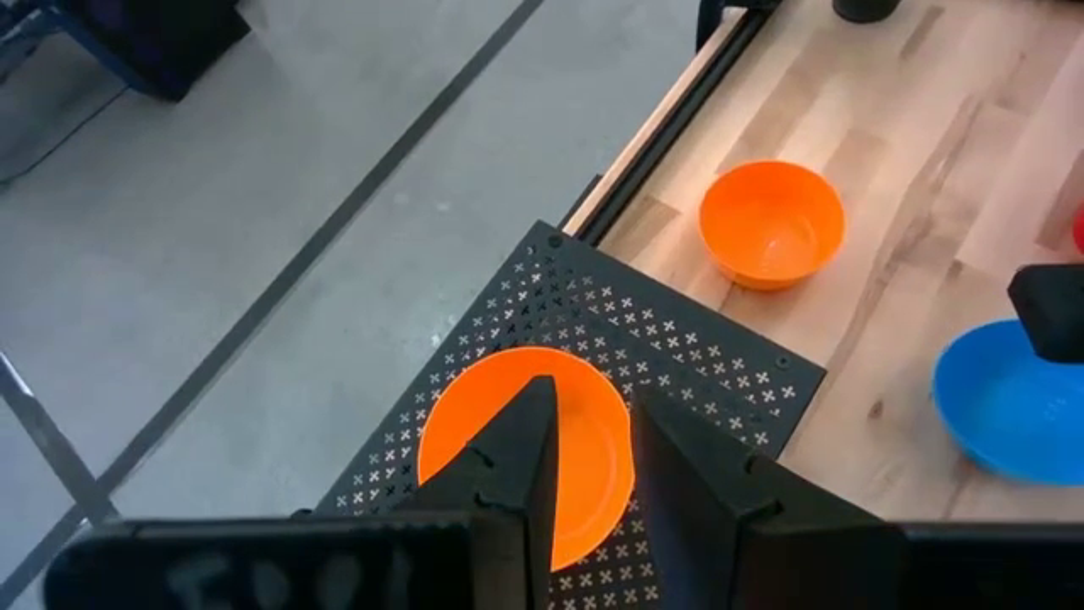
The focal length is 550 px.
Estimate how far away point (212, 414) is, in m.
1.552
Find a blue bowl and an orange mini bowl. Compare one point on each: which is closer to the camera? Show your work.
Blue bowl: pixel (1006, 395), depth ≈ 40.9 cm
Orange mini bowl: pixel (773, 222), depth ≈ 50.6 cm
Compare the depths: 40.9 < 50.6
Closer to the camera: blue bowl
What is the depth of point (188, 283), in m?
1.779
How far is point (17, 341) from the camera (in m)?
1.840
